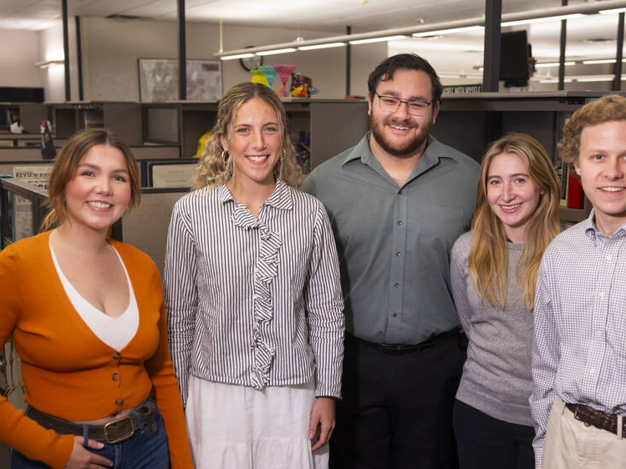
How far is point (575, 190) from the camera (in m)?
3.098
